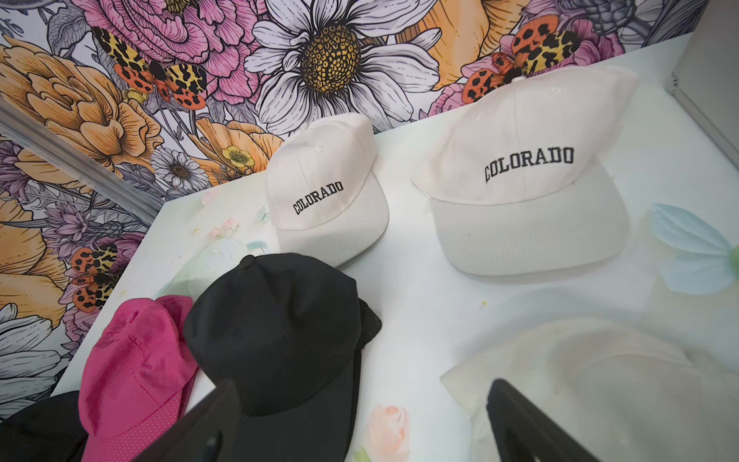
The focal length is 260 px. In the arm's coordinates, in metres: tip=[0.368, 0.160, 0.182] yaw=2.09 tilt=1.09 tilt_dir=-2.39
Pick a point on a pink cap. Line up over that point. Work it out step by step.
Pink cap: pixel (142, 366)
Where the gripper would land: (442, 410)
Error right in the image ≈ -0.345 m
Error up in the image ≈ 0.042 m
Image right, in the arm's axes = (cos(yaw), sin(yaw)) = (cos(2.09), sin(2.09)) = (-0.496, 0.868)
Image up, in the arm's axes = (-sin(yaw), cos(yaw)) = (-0.868, -0.496)
Move = error right × image right + error up × image up = -0.345 × (-0.496, 0.868) + 0.042 × (-0.868, -0.496) = (0.135, -0.320) m
Goal = tip + move = (0.368, 0.160) + (0.135, -0.320) = (0.503, -0.160) m
Distance to move = √(0.135² + (-0.320)²) = 0.347 m
Lined up to begin with (within 0.02 m)? 0.347 ≥ 0.02, so no
